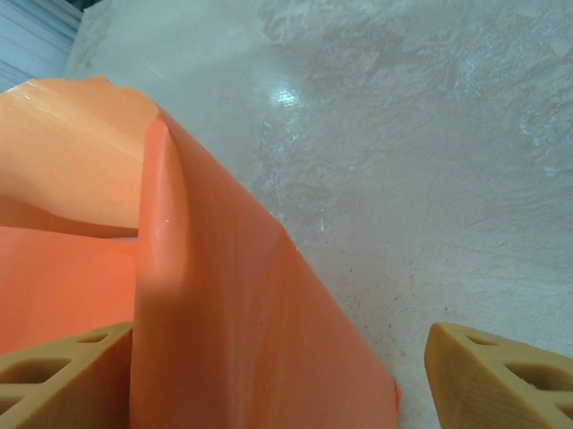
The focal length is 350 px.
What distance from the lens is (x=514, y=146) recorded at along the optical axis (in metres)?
0.199

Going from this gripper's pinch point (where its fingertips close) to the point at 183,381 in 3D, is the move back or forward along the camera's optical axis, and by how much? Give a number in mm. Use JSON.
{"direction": "back", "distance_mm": 30}

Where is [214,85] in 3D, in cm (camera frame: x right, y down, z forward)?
(-7.3, -13.3, 36.7)

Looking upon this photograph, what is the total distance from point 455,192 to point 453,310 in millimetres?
69

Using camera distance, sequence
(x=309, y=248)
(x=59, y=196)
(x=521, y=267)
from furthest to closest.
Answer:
(x=309, y=248) > (x=521, y=267) > (x=59, y=196)

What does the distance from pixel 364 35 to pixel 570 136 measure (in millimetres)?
162

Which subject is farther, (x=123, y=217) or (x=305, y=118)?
(x=305, y=118)

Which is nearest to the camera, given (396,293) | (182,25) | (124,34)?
(396,293)

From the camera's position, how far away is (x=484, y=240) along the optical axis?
0.195 m

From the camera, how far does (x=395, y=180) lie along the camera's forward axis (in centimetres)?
23.2

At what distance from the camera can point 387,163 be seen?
0.783 ft

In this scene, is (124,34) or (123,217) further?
(124,34)

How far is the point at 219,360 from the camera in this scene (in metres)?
0.070

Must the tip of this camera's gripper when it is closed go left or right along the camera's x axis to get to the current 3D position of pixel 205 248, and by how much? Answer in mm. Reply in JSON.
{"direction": "left", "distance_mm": 17}

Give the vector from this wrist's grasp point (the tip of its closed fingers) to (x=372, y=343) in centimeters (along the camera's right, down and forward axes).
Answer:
(5.3, 4.6, 11.9)

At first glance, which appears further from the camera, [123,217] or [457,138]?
[457,138]

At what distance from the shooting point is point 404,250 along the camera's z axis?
217mm

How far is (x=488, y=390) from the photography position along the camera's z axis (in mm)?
67

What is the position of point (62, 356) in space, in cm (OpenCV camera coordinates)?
(-4.6, 3.0, 7.3)

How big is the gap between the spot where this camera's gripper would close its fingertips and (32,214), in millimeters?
131

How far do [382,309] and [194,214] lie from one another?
6.89 inches

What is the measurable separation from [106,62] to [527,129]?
1.835ft

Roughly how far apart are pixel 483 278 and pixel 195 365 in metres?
0.176

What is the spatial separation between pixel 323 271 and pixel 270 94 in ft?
0.557

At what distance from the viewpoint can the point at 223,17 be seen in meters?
0.391

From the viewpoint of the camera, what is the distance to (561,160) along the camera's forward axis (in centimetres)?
18.5

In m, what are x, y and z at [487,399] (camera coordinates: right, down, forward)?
(0.039, 0.036, 0.067)
